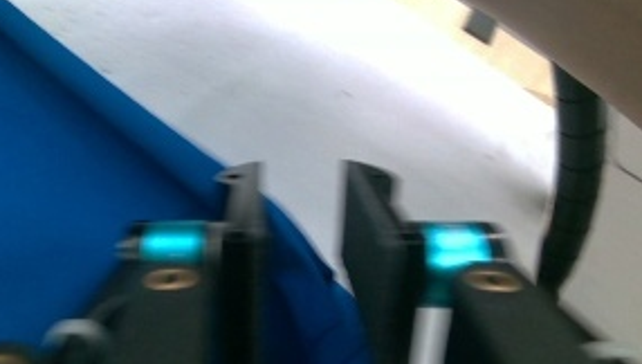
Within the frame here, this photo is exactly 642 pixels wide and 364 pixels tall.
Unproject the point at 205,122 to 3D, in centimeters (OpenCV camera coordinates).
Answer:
(-4.2, -2.1, 17.2)

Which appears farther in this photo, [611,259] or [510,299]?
[611,259]

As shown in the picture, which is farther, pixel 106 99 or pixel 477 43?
pixel 477 43

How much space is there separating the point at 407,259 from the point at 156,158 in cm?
10.0

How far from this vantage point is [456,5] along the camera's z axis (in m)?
0.32

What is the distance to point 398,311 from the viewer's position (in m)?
0.08

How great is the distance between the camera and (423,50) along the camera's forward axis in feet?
0.88

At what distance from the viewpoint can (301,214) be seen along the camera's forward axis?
0.17m

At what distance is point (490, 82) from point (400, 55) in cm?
5.4

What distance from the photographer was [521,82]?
0.29 metres

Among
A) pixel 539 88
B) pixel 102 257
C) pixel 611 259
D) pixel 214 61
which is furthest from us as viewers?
pixel 539 88

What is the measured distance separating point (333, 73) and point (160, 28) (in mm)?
77

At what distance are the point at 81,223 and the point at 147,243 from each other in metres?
0.06

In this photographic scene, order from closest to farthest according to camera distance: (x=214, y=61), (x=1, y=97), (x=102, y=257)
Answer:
1. (x=102, y=257)
2. (x=1, y=97)
3. (x=214, y=61)

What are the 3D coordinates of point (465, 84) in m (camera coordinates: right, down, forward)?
(0.073, -0.050, 0.262)

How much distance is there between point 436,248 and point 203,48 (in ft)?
0.48

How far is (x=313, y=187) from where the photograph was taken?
0.17 metres

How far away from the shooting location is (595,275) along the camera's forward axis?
0.690 feet

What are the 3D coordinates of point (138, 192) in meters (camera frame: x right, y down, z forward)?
(-0.056, 0.003, 0.143)

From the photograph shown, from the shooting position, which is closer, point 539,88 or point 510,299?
point 510,299

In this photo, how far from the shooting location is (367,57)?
24.1cm

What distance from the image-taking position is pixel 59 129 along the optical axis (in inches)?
5.71

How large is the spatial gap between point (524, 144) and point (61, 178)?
20.7cm
